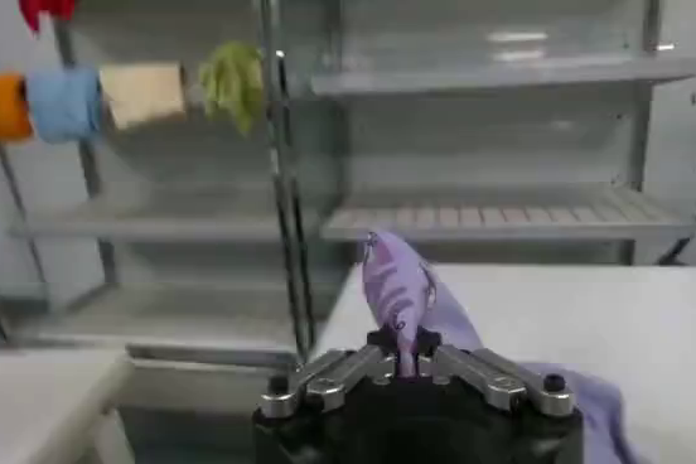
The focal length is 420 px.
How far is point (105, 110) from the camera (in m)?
1.105
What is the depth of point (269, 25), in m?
0.845
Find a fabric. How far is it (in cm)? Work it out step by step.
Location: (0, 105)
Edges: (0, 75), (4, 141)
Size in the image = sqrt((4 - 0)^2 + (141 - 75)^2) = 66 px
True size ≈ 17.4 cm
Distance from the camera = focal length * true size / size in the image = 420 * 17.4 / 66 = 110.7 cm
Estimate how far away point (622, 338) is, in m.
0.466
